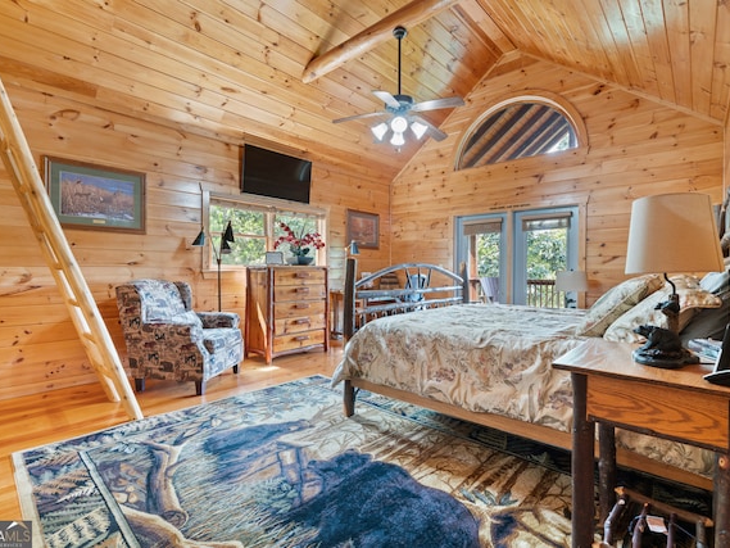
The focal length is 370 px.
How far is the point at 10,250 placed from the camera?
3.02m

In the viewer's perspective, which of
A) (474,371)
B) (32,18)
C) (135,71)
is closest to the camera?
(474,371)

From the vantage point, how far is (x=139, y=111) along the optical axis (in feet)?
11.8

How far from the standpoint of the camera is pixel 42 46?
2.82 metres

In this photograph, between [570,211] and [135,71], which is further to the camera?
[570,211]

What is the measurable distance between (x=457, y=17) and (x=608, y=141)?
224 centimetres

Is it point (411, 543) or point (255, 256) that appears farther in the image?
point (255, 256)

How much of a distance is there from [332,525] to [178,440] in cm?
126

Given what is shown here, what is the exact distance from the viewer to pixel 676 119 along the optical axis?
153 inches

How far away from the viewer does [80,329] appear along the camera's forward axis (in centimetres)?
277

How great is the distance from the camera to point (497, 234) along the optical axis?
17.2 feet

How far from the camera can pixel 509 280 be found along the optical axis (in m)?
5.05

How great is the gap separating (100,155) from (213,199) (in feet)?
3.74

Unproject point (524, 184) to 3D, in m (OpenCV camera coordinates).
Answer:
(2.10, -1.19, 4.90)

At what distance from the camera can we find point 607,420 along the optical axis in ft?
3.96

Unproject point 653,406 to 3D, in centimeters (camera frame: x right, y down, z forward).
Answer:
(87, 40, 113)

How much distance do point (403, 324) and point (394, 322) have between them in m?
0.08

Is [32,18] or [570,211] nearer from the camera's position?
[32,18]

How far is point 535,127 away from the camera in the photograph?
16.2ft

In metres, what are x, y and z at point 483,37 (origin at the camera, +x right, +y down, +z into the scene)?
(1.46, -2.92, 4.57)

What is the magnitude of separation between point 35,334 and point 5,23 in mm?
2388

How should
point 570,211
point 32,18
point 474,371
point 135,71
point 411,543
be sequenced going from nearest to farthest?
point 411,543, point 474,371, point 32,18, point 135,71, point 570,211

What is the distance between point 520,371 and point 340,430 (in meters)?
1.22
